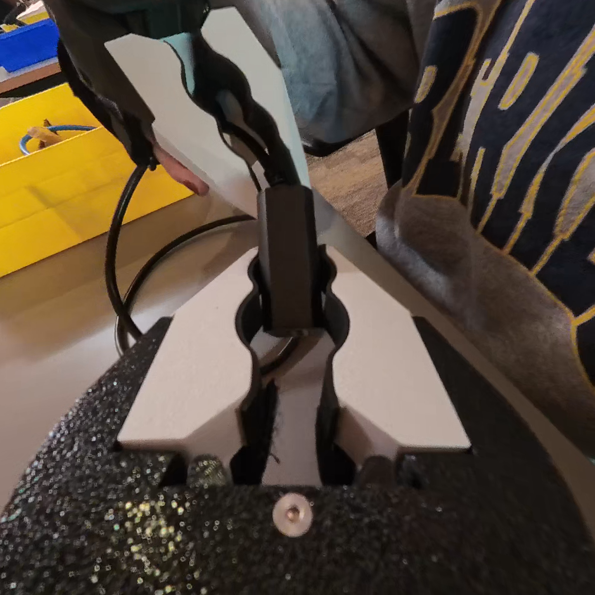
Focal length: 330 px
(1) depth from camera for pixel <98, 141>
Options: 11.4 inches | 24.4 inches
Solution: 11.4 inches
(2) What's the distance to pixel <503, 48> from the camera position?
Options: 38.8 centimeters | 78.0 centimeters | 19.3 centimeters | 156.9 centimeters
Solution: 19.3 centimeters
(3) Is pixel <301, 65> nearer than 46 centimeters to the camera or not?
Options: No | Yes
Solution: Yes
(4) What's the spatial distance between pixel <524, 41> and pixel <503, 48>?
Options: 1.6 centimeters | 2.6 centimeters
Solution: 1.6 centimeters
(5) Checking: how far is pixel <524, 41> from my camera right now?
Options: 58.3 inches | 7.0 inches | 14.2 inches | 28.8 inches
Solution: 7.0 inches
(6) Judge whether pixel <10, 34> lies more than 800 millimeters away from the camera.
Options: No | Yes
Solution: Yes
